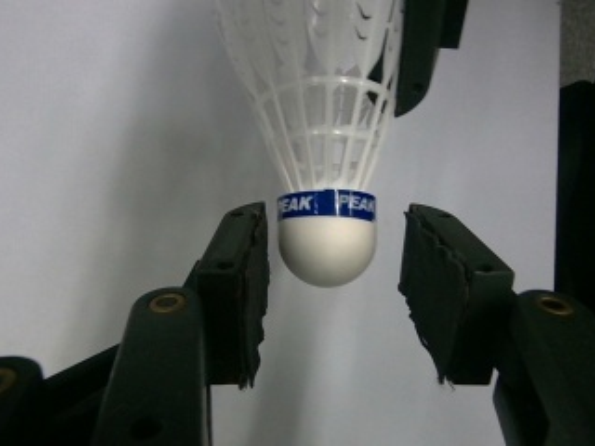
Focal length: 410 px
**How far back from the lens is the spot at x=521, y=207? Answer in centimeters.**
That's 19.4 cm.

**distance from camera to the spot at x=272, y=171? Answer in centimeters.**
Looks like 19.8 cm.

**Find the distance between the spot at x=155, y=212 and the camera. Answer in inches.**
Looks like 7.6 in.

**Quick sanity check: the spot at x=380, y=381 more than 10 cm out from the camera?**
Yes.

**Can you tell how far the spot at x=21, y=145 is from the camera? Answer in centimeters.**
Maybe 20.0 cm.

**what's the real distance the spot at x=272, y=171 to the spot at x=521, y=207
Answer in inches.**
Around 4.8 in.

